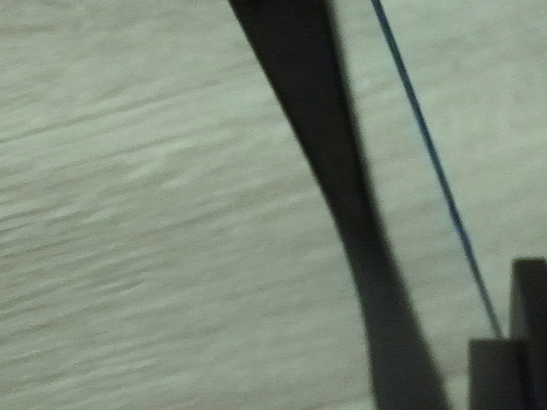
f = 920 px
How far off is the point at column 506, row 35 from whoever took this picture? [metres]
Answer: Approximately 0.201 m.
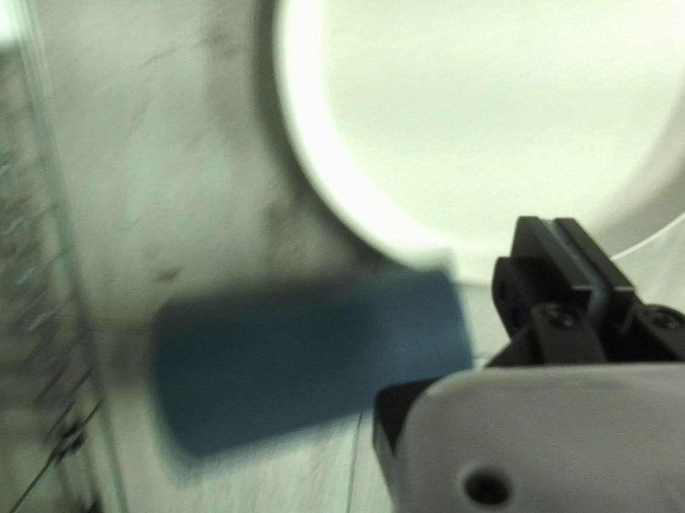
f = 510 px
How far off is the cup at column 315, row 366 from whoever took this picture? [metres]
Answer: Approximately 0.246 m.
